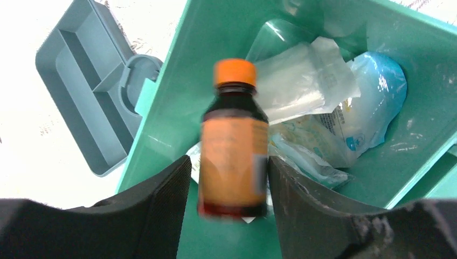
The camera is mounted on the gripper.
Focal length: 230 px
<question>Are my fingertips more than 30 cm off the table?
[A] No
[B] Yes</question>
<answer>A</answer>
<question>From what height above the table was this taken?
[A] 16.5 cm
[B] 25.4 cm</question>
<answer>B</answer>
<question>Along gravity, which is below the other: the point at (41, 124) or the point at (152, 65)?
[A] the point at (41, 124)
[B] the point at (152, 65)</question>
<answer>A</answer>
